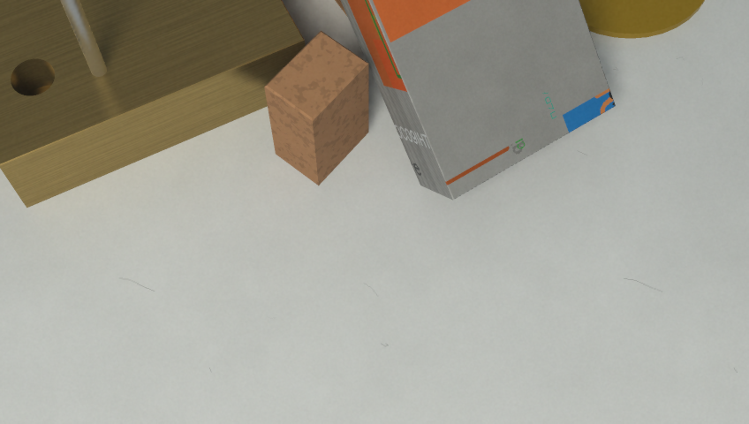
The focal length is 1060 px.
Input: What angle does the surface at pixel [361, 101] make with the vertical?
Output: 0°
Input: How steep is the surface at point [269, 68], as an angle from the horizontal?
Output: 90°
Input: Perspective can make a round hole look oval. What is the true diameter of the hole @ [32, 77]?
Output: 1.9cm
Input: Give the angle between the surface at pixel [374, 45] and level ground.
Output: 90°
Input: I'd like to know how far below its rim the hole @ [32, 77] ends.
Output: 2.2cm
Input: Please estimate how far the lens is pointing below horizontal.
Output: 64°
